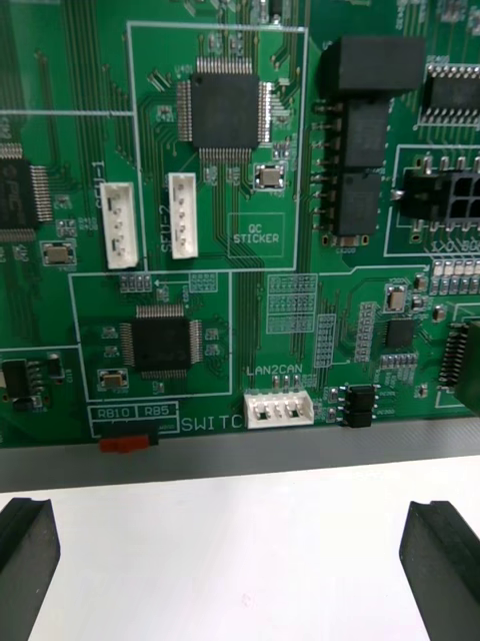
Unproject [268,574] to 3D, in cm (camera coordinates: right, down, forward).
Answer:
(2.3, 16.8, 25.9)

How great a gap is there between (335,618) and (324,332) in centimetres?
30.0

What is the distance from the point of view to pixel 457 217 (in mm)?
61

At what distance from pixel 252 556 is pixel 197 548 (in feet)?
0.12

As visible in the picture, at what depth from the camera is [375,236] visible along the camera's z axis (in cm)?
6.7

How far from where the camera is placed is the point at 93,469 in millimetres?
77

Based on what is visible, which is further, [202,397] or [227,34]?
[202,397]

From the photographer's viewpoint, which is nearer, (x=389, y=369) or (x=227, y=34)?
(x=227, y=34)

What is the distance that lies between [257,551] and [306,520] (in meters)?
0.04

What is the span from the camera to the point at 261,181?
6.1 centimetres

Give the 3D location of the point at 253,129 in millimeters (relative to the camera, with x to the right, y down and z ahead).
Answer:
(3, -28, 58)

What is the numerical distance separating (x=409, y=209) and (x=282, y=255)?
0.02 m

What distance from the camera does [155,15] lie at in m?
0.05

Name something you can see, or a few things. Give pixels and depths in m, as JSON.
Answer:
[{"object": "board", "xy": [241, 200], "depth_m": 0.062}]

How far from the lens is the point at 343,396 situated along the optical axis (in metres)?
0.08

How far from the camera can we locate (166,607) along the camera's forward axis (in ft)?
0.85

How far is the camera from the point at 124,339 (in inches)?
2.69
